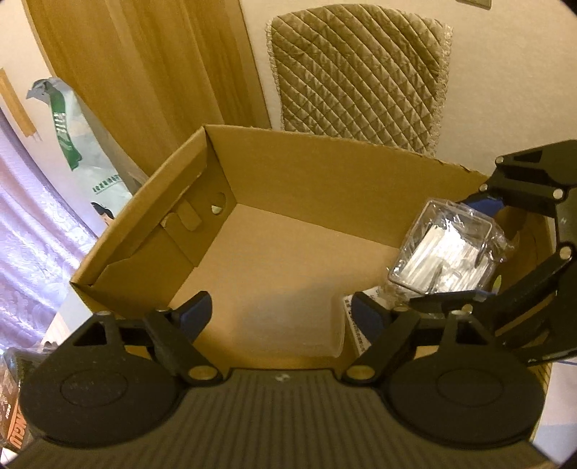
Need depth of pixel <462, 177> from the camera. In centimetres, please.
16.6 cm.
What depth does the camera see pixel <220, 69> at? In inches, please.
21.1 in.
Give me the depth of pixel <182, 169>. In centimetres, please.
24.8 cm.
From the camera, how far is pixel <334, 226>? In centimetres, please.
30.1 cm.
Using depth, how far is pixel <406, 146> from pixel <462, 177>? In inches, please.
17.3 in.
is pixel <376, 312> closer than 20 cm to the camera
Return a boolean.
True
